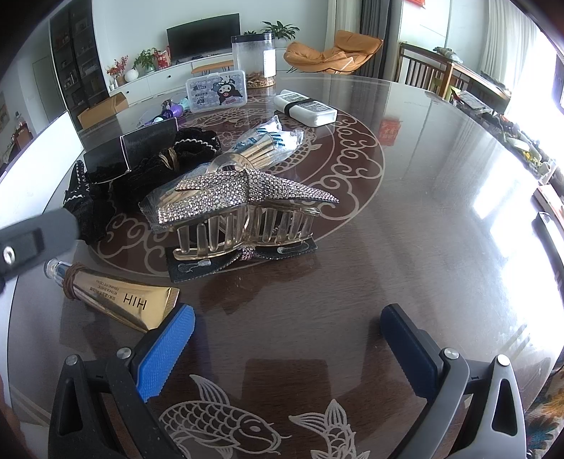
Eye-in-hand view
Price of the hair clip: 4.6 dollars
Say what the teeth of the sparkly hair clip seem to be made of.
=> They seem to be made of gold-coloured metal.
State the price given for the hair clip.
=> The hair clip's price is given as 4.6 dollars.
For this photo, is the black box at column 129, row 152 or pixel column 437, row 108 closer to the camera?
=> The black box at column 129, row 152.
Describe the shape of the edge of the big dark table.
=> The table's edge is curved and rounded.
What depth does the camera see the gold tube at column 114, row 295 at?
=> Roughly 10.8 cm.
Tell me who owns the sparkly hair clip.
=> Can't tell from the photo.
